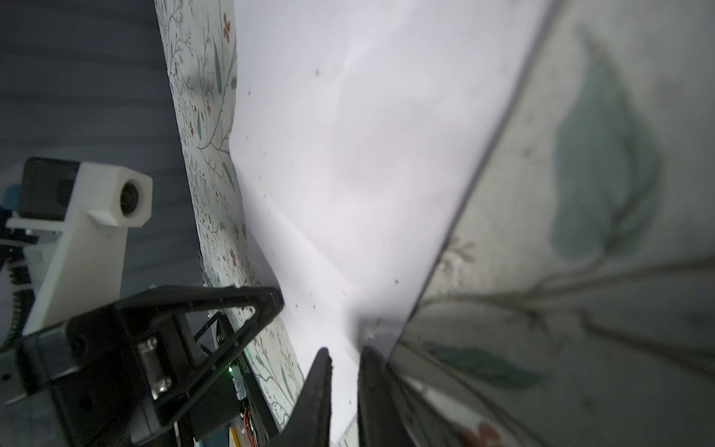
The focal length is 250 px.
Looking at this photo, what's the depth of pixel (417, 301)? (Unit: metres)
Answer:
0.070 m.
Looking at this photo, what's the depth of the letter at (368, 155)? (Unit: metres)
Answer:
0.067 m.
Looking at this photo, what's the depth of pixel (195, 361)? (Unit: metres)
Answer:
0.155 m.
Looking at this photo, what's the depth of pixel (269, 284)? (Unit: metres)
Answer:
0.175 m.
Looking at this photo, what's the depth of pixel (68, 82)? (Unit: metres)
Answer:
0.364 m.
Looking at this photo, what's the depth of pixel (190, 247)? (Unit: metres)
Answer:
0.532 m.
